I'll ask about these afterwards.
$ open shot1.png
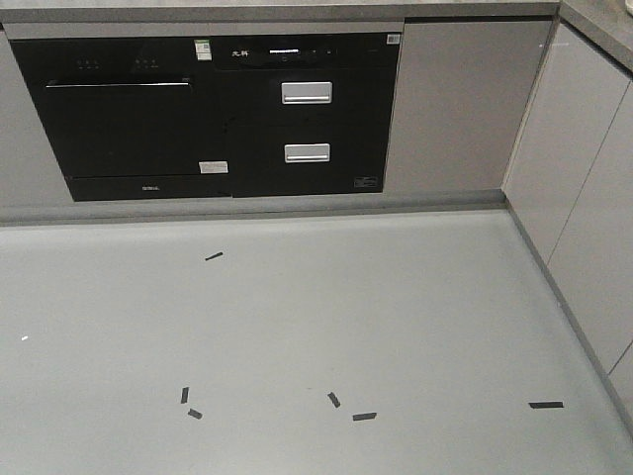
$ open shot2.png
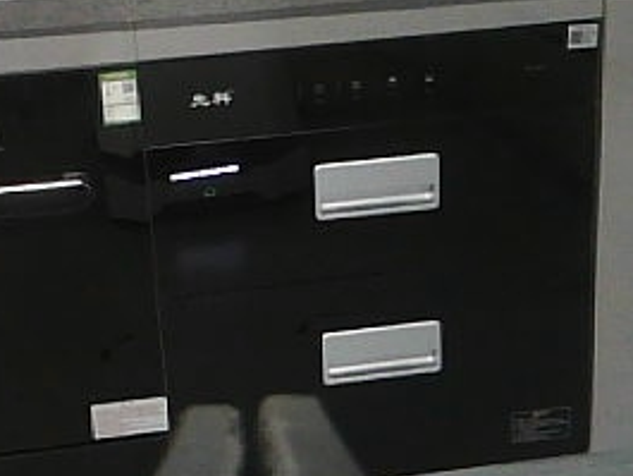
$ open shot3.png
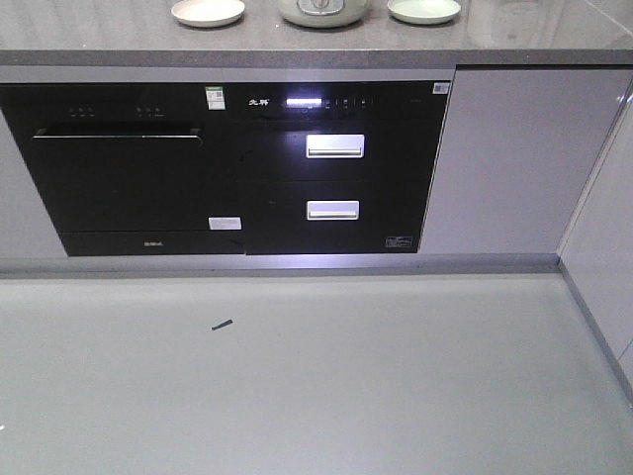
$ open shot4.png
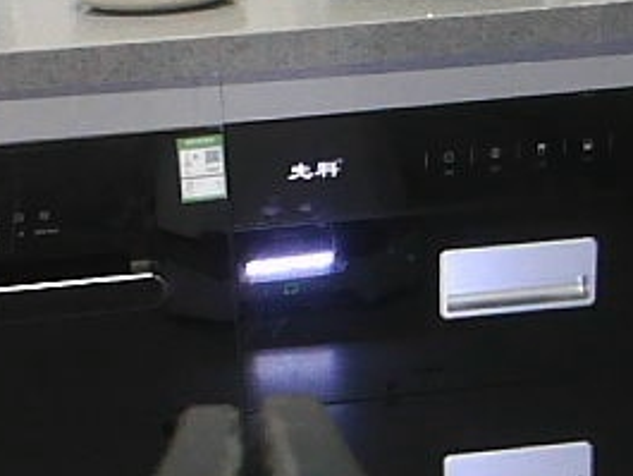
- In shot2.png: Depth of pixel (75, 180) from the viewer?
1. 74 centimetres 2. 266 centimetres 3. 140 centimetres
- 3
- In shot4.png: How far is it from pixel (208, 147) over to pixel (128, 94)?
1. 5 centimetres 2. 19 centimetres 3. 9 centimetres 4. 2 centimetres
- 3
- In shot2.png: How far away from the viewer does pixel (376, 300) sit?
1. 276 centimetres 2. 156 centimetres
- 2
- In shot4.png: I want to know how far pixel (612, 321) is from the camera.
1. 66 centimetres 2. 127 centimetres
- 2
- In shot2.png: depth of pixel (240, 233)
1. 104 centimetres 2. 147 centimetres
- 2
